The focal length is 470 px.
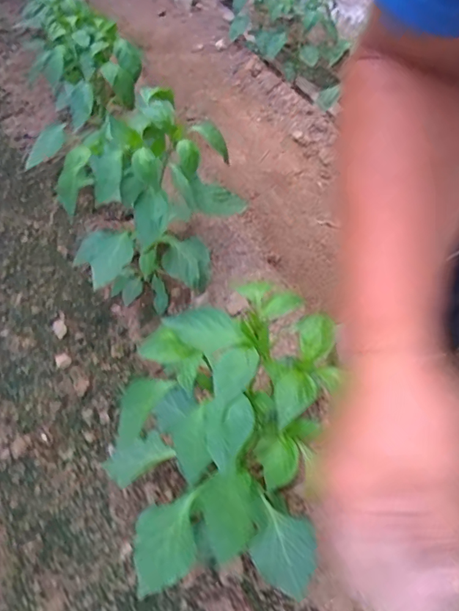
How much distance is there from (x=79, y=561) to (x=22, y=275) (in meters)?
0.561

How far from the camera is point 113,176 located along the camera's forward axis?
26.69 inches

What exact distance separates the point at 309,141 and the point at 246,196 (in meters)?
0.327

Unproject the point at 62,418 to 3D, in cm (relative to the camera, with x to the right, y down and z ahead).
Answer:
(-26.3, 17.7, 75.8)

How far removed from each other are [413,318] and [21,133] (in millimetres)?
1350

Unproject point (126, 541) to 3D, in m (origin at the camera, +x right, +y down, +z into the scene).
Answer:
(-0.136, 0.314, 0.647)

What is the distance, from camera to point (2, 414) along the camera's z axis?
752 millimetres

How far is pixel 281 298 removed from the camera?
51.0cm

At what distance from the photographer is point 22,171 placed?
1.191 m

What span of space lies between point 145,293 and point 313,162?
2.258 feet

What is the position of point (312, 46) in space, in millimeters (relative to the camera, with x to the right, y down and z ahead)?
(327, -1028, 1811)

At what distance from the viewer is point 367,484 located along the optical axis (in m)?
0.254

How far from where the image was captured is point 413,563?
10.08 inches

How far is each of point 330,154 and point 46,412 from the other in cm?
101.4

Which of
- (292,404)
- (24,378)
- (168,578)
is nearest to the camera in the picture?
(292,404)

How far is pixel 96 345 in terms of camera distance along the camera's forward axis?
86.6 centimetres

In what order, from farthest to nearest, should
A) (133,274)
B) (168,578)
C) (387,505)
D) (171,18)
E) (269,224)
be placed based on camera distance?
1. (171,18)
2. (269,224)
3. (133,274)
4. (168,578)
5. (387,505)

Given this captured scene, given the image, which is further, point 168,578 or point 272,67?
point 272,67

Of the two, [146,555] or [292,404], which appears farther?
[146,555]

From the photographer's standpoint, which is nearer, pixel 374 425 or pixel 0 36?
pixel 374 425

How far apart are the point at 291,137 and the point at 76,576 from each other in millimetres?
1235

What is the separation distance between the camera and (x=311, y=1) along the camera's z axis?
1.840m

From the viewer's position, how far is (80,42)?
0.970 m
